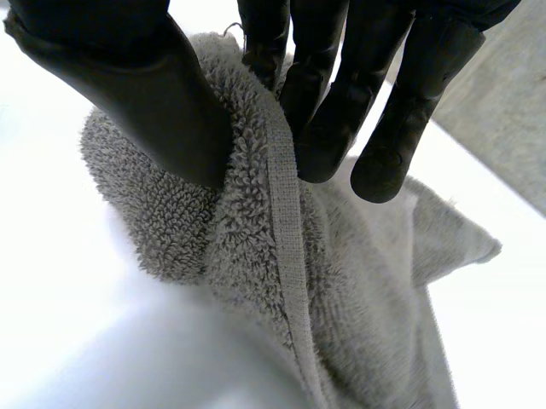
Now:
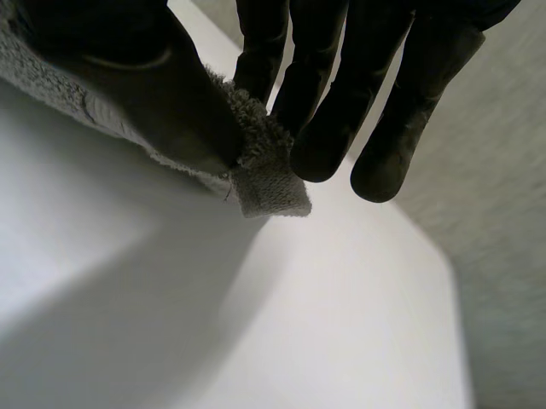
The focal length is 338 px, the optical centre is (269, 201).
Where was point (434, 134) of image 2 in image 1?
out of view
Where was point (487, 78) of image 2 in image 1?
out of view
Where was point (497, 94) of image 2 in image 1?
out of view
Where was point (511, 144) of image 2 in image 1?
out of view
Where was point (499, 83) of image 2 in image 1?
out of view
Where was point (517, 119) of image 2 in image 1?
out of view
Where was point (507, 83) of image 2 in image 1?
out of view
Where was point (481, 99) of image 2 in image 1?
out of view
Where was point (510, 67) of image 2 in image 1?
out of view
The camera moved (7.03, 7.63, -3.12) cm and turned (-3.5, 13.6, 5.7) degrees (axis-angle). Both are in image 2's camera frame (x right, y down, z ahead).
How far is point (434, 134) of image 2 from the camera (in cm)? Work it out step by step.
Same point in image 1: out of view, so can't triangulate
Depth by eye ≈ 63.3 cm
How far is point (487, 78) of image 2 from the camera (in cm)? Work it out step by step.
Same point in image 1: out of view, so can't triangulate
Depth by eye ≈ 56.5 cm
